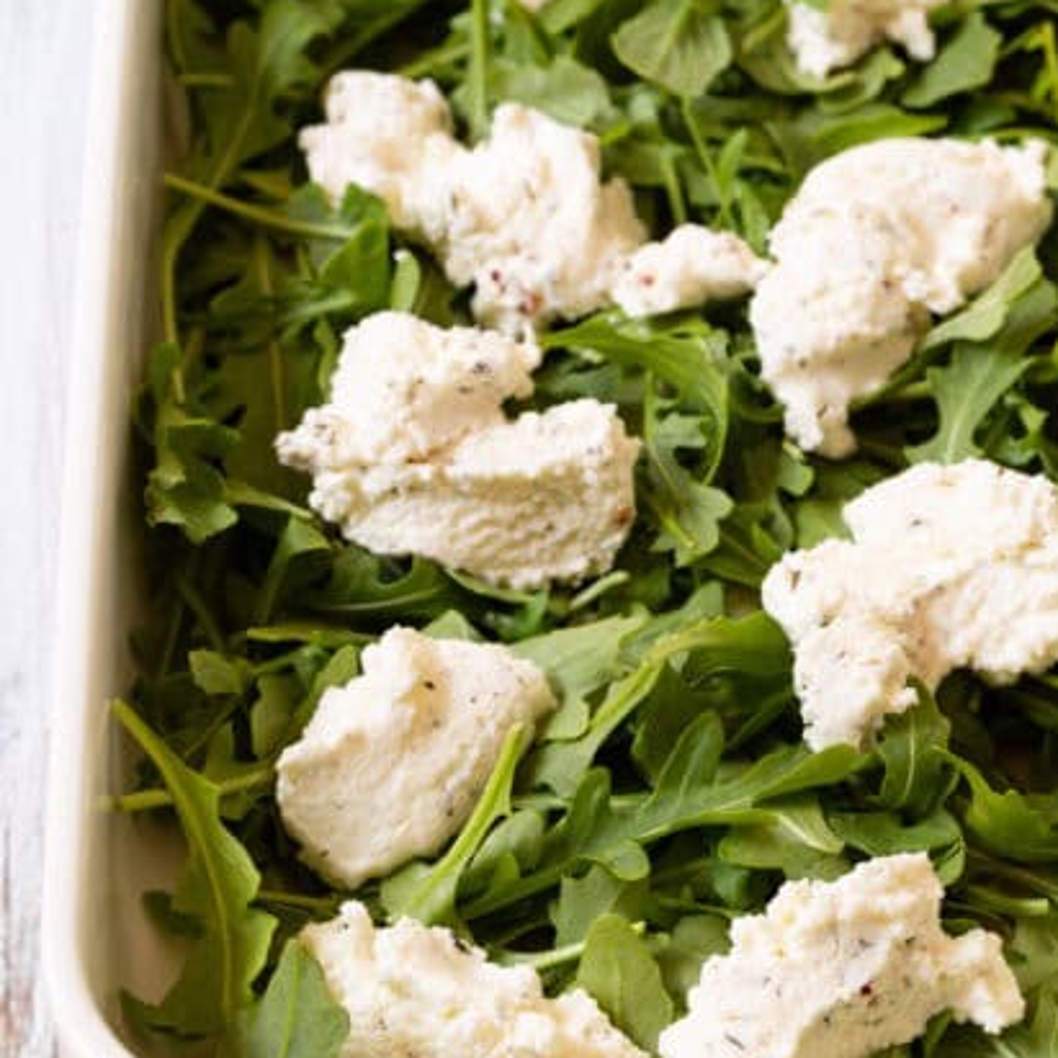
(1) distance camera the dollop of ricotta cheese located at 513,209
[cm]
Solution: About 88.9 cm.
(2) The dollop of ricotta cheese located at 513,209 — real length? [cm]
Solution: About 8.2 cm.
